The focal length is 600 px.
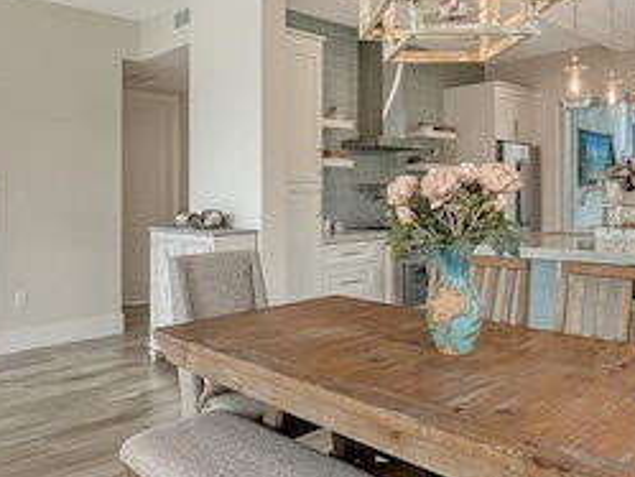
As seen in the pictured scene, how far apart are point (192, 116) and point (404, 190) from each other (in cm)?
312

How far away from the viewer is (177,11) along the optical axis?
4745 mm

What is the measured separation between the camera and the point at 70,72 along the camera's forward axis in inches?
188

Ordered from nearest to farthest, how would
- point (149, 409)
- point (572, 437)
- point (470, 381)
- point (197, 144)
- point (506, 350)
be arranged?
point (572, 437), point (470, 381), point (506, 350), point (149, 409), point (197, 144)

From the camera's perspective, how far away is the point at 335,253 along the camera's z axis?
491 cm

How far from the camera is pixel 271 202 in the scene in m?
4.15

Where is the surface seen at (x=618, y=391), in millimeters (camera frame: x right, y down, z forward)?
(681, 347, 1505)

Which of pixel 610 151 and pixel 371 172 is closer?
pixel 371 172

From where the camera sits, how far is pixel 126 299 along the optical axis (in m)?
6.58

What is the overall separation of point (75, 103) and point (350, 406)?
169 inches

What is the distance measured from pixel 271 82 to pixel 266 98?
0.38 feet

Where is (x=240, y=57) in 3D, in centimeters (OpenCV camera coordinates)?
(-56, -128, 409)

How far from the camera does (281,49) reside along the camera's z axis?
13.4 ft

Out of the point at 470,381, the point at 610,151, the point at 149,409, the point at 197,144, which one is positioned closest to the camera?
the point at 470,381

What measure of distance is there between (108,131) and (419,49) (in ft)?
11.8

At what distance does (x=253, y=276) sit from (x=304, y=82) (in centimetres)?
252

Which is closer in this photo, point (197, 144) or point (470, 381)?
point (470, 381)

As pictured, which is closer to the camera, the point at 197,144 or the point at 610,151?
the point at 197,144

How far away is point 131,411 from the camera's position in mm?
3319

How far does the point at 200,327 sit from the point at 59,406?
5.89 feet

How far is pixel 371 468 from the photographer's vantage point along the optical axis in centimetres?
217

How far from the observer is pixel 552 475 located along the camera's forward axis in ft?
3.73

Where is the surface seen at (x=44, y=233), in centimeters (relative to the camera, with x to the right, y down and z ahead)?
(-225, -5, 467)
